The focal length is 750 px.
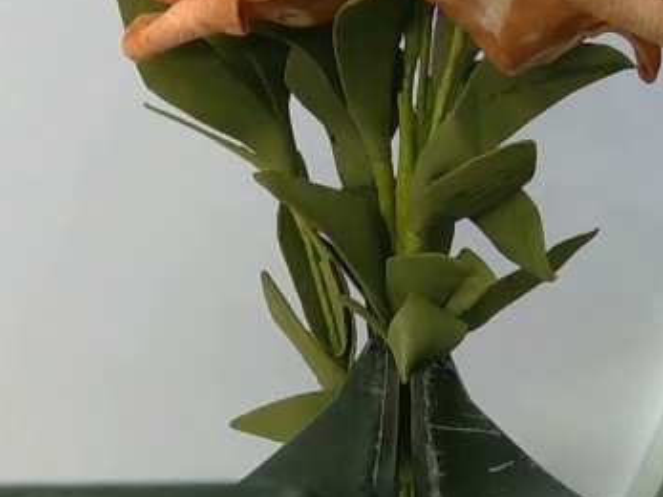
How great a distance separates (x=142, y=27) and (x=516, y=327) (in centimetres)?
39.1

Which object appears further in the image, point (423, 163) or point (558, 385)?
point (558, 385)

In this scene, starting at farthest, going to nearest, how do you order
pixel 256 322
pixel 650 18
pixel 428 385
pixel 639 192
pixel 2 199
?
pixel 639 192 > pixel 256 322 > pixel 2 199 > pixel 428 385 > pixel 650 18

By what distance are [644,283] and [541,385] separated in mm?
100

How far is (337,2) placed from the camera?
105 millimetres

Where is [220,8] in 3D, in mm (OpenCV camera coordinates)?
(-14, -30, 96)

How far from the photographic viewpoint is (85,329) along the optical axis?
38.0cm

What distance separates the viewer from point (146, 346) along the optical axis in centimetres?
39.1

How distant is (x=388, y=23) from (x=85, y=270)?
297 millimetres

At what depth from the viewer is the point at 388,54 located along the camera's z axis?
0.114 m

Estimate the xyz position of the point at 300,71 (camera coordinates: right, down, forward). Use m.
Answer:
(-0.004, -0.027, 0.115)

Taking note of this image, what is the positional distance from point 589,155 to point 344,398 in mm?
389

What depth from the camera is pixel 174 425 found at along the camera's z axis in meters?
0.402

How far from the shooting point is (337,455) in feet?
0.291

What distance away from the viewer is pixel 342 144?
124mm

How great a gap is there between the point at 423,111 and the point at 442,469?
6.0cm

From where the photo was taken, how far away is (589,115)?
17.77 inches

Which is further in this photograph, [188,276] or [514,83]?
[188,276]

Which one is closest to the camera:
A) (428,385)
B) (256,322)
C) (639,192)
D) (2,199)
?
(428,385)

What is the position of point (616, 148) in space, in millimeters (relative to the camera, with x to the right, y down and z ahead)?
(181, -64, 461)

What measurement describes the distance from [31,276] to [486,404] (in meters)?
0.272

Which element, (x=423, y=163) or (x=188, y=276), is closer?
(x=423, y=163)

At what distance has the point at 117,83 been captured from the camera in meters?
0.366
